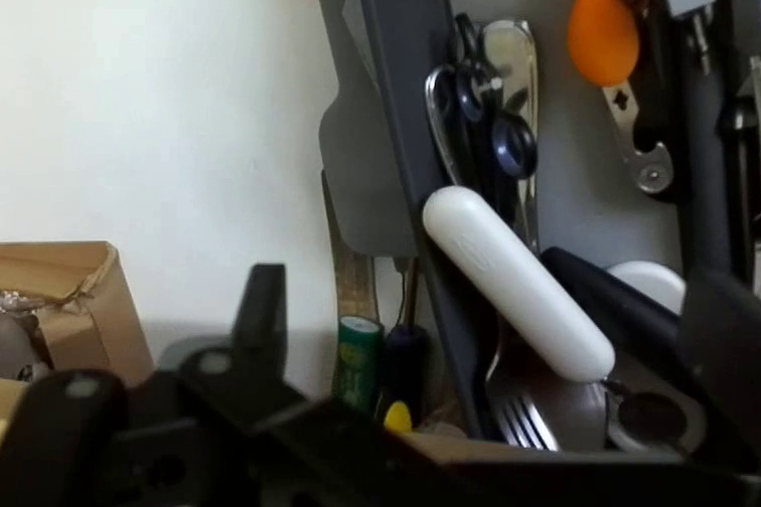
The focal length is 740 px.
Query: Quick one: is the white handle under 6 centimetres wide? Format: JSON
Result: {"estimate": true}
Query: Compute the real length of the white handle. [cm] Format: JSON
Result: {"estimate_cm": 10.9}
